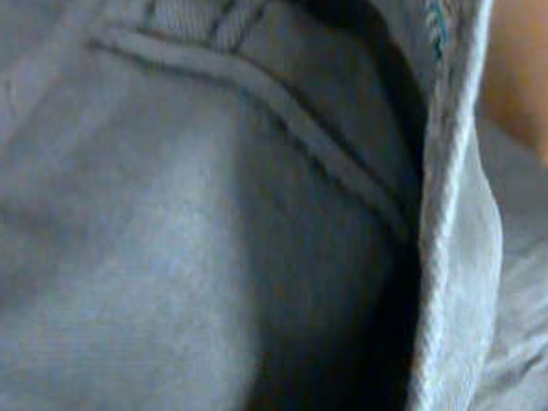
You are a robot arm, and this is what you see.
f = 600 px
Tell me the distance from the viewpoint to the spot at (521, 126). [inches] roughly 11.7 in
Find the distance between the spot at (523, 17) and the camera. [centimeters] roughly 30.8 cm
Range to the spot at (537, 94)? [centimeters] roughly 30.3 cm
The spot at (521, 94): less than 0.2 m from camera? no
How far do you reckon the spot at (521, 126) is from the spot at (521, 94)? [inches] roughly 0.7 in
